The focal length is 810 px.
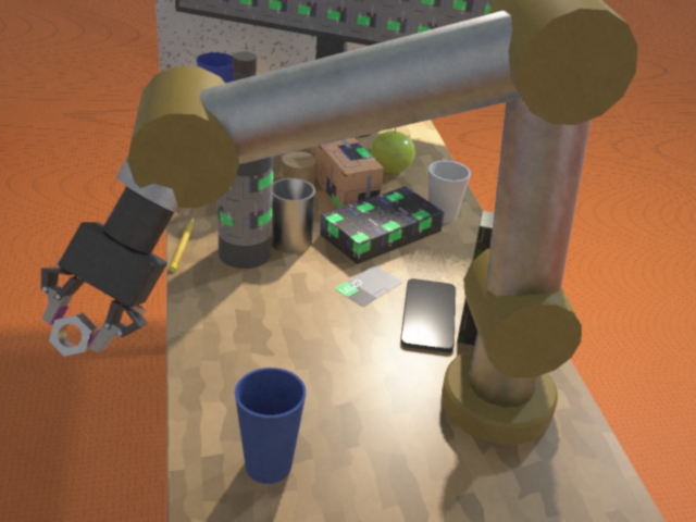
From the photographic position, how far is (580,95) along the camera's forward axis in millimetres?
686

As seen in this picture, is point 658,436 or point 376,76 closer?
point 376,76

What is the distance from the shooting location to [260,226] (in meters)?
1.14

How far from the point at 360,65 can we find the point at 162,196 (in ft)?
0.76

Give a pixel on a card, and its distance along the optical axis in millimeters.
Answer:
(369, 285), 1154 millimeters

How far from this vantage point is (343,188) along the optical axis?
1290 millimetres

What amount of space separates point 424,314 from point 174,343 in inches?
12.95

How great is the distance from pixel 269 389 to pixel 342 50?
873mm

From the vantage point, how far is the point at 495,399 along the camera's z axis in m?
0.92

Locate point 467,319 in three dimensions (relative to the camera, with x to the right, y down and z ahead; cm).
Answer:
(15.3, 7.5, 104.2)

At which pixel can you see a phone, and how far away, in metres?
[429,315], 1.096 metres

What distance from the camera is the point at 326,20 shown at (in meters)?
1.51

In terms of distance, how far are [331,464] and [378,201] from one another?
0.50 meters

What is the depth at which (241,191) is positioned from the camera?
3.587ft

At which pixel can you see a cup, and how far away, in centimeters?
(447, 189), 126.3 centimeters

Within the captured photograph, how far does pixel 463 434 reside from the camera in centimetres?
93.4

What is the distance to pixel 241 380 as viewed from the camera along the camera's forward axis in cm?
82.6

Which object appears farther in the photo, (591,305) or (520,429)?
(591,305)

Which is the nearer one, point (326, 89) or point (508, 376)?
point (326, 89)

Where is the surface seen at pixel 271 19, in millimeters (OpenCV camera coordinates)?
(-144, -454, 1535)

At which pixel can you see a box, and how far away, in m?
(381, 224), 1.219 m
